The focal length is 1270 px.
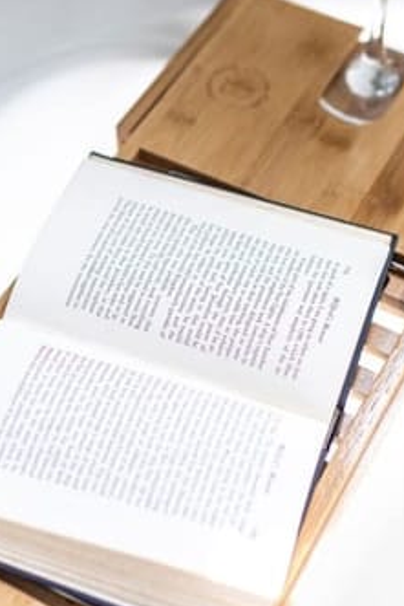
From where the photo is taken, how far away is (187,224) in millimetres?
786

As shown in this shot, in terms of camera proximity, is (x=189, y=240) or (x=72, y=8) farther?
(x=72, y=8)

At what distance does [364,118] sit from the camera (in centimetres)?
87

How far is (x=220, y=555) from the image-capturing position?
65 cm

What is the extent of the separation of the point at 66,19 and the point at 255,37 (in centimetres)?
19

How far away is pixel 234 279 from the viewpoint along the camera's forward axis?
2.49 feet

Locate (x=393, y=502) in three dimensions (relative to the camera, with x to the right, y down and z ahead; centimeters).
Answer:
(12, 12, 79)

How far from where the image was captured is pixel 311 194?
0.83 m

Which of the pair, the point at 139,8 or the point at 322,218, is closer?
the point at 322,218

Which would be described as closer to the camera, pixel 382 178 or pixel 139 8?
pixel 382 178

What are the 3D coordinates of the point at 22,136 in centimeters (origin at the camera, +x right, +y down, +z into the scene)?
(-14, -13, 95)

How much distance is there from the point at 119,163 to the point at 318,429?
23cm

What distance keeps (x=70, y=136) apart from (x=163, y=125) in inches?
4.7

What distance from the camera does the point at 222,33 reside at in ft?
3.00

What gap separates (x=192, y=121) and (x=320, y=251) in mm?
153

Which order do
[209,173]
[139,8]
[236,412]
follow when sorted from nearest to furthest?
[236,412] < [209,173] < [139,8]

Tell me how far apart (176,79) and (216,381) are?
0.26 m

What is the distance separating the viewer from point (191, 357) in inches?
28.7

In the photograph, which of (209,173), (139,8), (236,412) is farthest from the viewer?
(139,8)

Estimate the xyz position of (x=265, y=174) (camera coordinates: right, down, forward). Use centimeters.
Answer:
(4, -8, 84)

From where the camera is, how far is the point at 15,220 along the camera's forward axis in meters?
0.91

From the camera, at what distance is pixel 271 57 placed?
0.90 m

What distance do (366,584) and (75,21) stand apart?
1.70 ft
